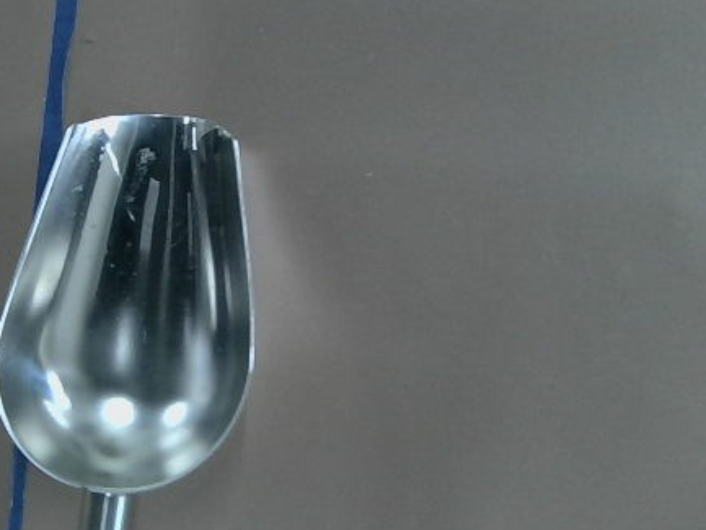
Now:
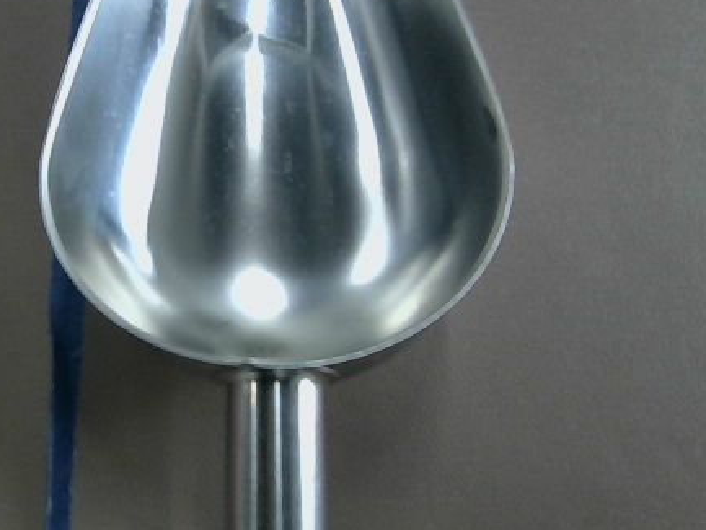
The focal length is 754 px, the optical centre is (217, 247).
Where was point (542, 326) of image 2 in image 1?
[303, 434]
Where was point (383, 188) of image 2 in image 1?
[210, 348]
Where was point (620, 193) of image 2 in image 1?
[368, 355]
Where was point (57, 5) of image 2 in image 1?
[27, 183]
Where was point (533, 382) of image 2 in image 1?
[293, 467]
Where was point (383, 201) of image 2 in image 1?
[209, 356]
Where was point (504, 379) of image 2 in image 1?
[276, 463]
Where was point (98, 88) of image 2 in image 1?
[41, 270]
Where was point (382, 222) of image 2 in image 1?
[206, 370]
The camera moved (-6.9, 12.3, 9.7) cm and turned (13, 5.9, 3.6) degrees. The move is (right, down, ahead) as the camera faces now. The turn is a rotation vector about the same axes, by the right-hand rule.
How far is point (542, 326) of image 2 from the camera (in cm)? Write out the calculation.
Same point in image 1: (303, 434)
Lens distortion: small
With the camera's turn undone = (303, 434) rotated by (-13, -5.9, -3.6) degrees = (247, 624)
Disparity in y = 624 - 326 = 298 px
Pixels from centre = 624 - 247 = 377 px
Depth = (focal length * move down - pixels from centre * move ahead) / disparity = (754 * 12.3 - 377 * 9.7) / 298 = (9274.2 - 3656.9) / 298 = 5617.3 / 298 = 18.9 cm
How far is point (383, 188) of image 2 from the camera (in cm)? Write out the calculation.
Same point in image 1: (210, 348)
Lens distortion: small
With the camera's turn undone = (210, 348) rotated by (-13, -5.9, -3.6) degrees = (141, 535)
Disparity in y = 535 - 188 = 347 px
Pixels from centre = 535 - 247 = 288 px
Depth = (focal length * move down - pixels from centre * move ahead) / disparity = (754 * 12.3 - 288 * 9.7) / 347 = (9274.2 - 2793.6) / 347 = 6480.6 / 347 = 18.7 cm
